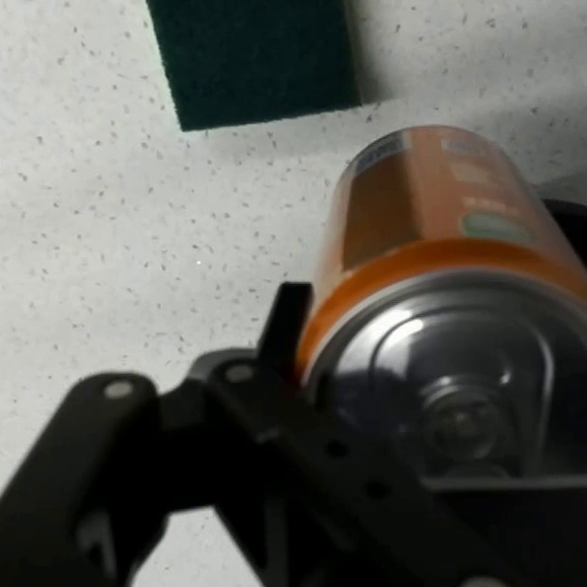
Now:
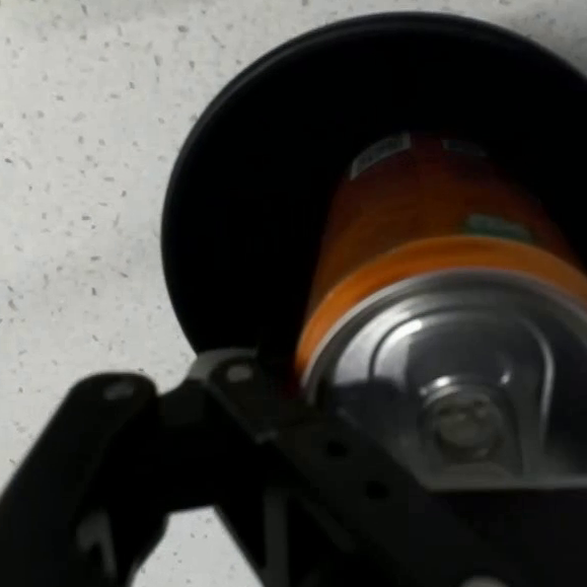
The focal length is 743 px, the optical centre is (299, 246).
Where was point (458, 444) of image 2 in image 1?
moved
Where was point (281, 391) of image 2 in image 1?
on the gripper
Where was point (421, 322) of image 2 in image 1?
moved
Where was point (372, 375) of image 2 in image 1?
moved
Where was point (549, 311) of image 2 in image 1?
on the gripper
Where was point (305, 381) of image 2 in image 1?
on the gripper
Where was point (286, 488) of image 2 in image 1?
on the gripper
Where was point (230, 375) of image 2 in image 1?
on the gripper
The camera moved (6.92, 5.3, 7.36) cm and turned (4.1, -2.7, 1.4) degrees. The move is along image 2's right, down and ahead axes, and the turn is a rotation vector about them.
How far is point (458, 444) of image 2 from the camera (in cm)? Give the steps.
Match in image 1: it moved, so can't triangulate
Depth by eye ≈ 12.4 cm
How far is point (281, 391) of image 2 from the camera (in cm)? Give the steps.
Match in image 1: it moves with the camera, so can't triangulate
Depth by eye ≈ 11.9 cm
